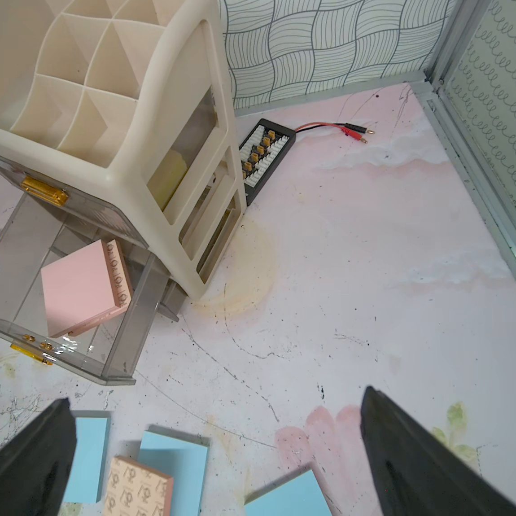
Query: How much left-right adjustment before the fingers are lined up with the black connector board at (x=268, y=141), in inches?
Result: right by 3
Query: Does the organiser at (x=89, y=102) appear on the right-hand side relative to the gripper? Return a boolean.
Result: False
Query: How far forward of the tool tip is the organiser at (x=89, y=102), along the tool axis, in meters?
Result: 0.18
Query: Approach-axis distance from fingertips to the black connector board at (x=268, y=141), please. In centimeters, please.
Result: 44
